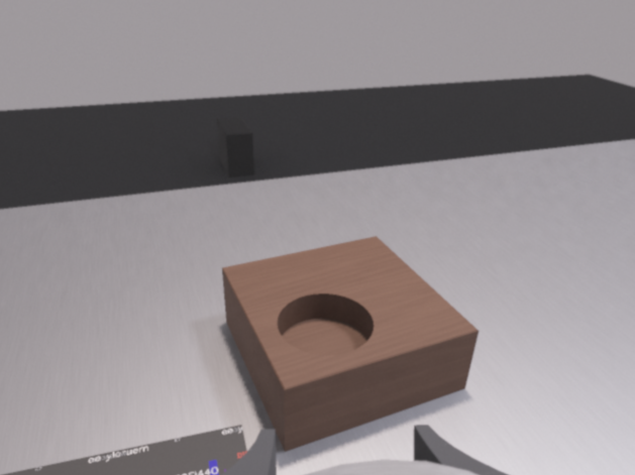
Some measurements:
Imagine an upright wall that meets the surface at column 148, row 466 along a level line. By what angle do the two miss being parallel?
90°
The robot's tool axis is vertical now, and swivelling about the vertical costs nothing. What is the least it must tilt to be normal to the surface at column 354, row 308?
89°
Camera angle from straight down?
60°
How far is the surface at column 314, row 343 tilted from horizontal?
0°
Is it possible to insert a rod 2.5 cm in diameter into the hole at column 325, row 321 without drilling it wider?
Yes
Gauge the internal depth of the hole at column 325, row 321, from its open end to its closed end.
1.6 cm
